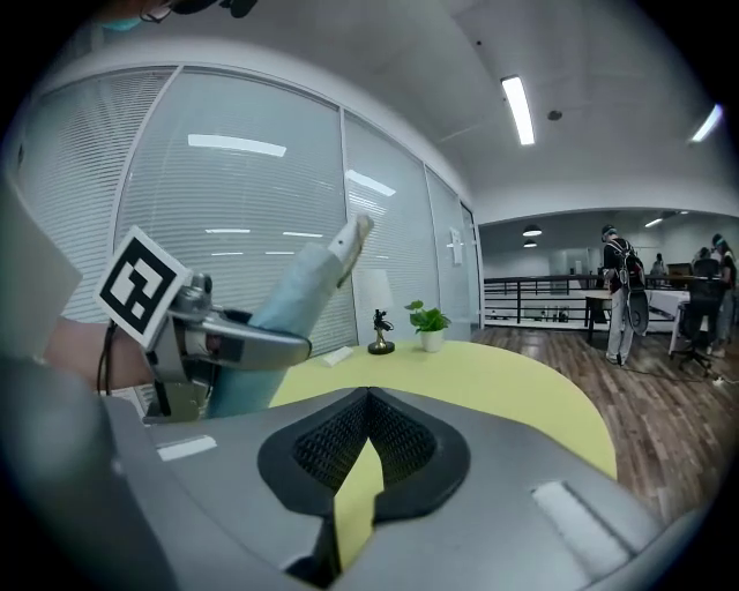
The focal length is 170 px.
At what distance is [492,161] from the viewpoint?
2.483 meters

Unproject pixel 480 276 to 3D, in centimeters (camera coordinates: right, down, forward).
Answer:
(212.8, -39.5, 300.1)

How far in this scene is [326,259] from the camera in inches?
6.51

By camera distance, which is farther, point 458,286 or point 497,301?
point 497,301

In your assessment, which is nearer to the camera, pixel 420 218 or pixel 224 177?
pixel 224 177

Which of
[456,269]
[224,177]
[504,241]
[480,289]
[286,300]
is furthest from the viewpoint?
[504,241]

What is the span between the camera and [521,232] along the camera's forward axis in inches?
120.95

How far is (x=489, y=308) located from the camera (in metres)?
3.431

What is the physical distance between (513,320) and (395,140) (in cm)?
370.1

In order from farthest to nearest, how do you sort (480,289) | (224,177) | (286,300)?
1. (480,289)
2. (224,177)
3. (286,300)

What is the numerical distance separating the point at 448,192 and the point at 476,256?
4.687 ft

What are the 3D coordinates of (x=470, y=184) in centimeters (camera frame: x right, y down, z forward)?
(209.2, -234.9, 295.6)

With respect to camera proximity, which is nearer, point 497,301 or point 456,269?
point 456,269

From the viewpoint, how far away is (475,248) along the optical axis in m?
2.943

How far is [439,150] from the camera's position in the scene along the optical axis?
80.72 inches

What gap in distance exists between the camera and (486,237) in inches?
143.72

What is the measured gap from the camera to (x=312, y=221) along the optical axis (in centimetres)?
81.6

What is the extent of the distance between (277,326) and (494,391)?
528 millimetres

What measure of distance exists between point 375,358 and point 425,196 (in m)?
1.666

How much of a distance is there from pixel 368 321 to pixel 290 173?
92.4cm

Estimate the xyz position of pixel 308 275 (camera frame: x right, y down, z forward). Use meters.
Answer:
(-0.057, -0.021, 0.159)

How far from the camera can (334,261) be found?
0.559 feet

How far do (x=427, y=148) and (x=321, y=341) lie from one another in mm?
2535
